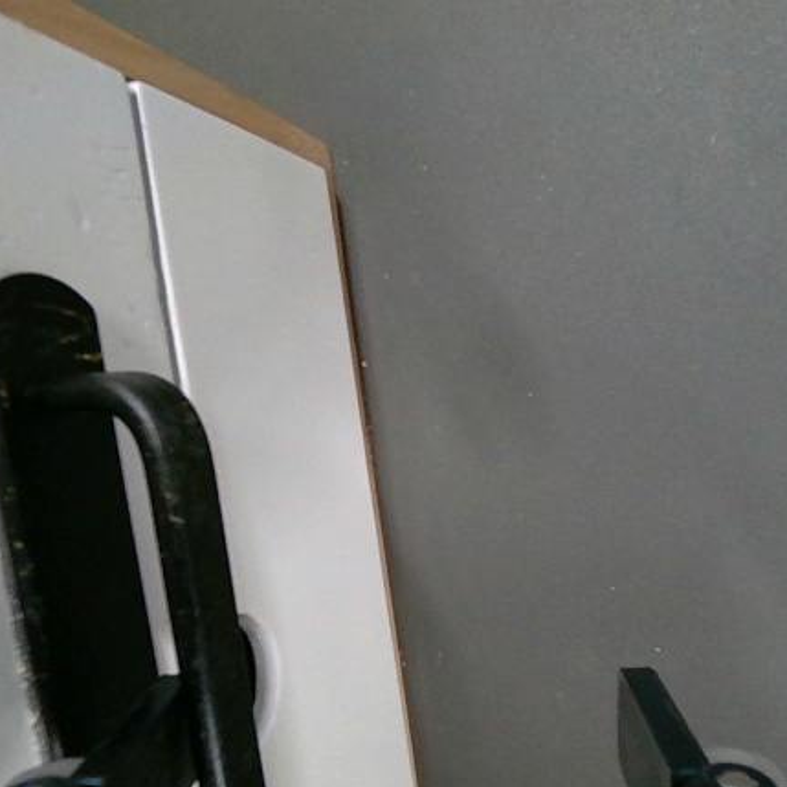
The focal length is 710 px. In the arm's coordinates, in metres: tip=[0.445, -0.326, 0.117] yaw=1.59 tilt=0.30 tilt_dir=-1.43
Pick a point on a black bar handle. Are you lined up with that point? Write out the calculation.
Black bar handle: pixel (182, 549)
Going straight down, the gripper lands at: (528, 563)
Offset right in the image ≈ -0.034 m
Offset up in the image ≈ 0.047 m
Image right, in the arm's axes = (cos(yaw), sin(yaw)) = (cos(1.59), sin(1.59)) = (-0.019, 1.000)
Image up, in the arm's axes = (-sin(yaw), cos(yaw)) = (-1.000, -0.019)
Move = offset right × image right + offset up × image up = -0.034 × (-0.019, 1.000) + 0.047 × (-1.000, -0.019) = (-0.046, -0.035) m
Target = tip + move = (0.445, -0.326) + (-0.046, -0.035) = (0.399, -0.361) m
Length of the move = √((-0.046)² + (-0.035)²) = 0.058 m
Lined up (within 0.02 m)? 0.058 ≥ 0.02, so no
